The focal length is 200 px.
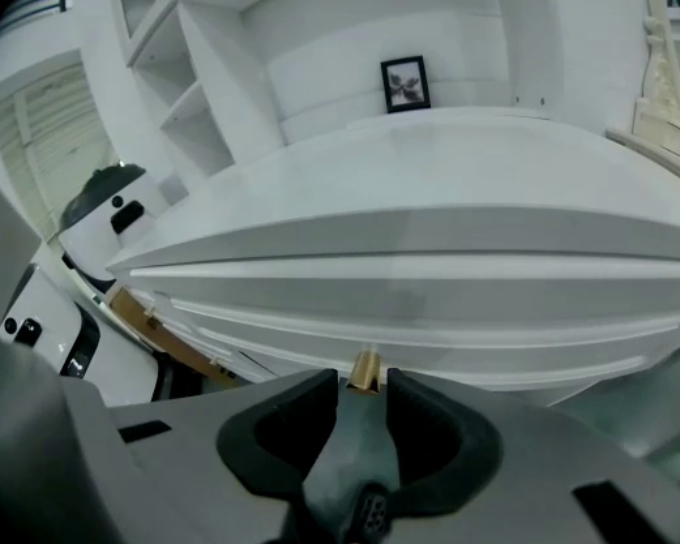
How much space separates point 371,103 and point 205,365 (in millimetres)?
1126

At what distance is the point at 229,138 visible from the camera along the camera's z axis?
43.1 cm

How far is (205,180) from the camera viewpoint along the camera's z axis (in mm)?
634

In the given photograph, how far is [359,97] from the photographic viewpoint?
0.466 m

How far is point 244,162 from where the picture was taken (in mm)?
486

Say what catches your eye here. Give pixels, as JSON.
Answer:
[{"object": "small brass knob", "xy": [364, 371]}]

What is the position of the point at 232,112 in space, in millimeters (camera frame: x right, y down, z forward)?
(-296, -424, 422)

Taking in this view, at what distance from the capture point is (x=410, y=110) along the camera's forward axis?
16.44 inches

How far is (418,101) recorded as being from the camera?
0.400 meters

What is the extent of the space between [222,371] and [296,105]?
109.7 centimetres

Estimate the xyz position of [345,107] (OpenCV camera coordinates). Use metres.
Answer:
(0.006, -0.492, 0.496)

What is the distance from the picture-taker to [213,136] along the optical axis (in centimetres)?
63.2

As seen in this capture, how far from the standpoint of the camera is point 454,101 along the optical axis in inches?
14.95
